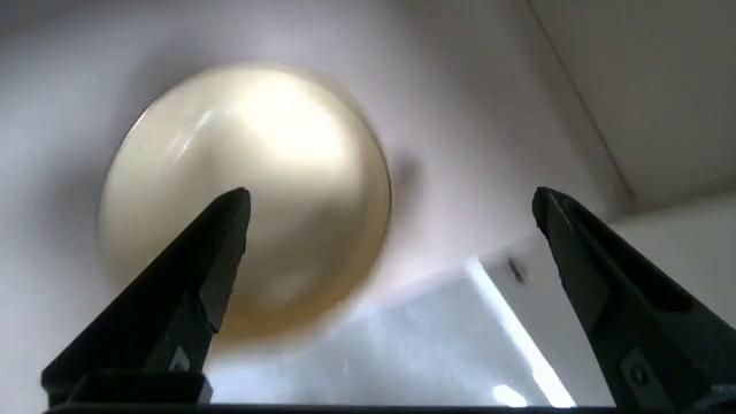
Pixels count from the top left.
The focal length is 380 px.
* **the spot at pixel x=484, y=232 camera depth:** 20.2 cm.
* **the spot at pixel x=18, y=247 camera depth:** 21.3 cm.
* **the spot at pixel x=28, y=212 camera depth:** 21.7 cm.
